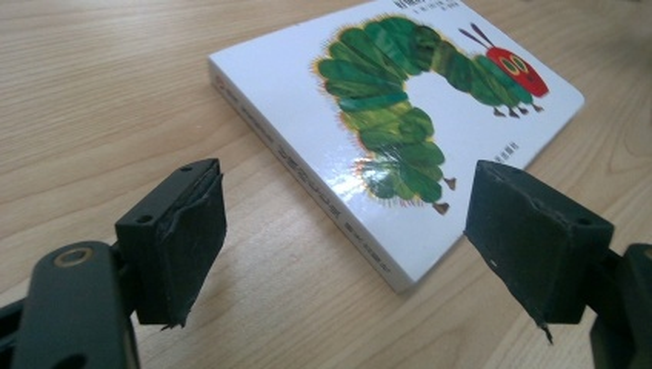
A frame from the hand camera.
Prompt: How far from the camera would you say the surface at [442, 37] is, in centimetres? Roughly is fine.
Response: 19 cm

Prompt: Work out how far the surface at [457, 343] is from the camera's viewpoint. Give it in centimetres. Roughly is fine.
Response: 12 cm

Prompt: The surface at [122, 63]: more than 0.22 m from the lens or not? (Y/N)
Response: N

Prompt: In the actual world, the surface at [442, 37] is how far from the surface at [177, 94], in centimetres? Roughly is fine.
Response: 15 cm

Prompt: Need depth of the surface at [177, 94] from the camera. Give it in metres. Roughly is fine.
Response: 0.15 m

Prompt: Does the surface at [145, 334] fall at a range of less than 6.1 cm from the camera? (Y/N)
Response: N

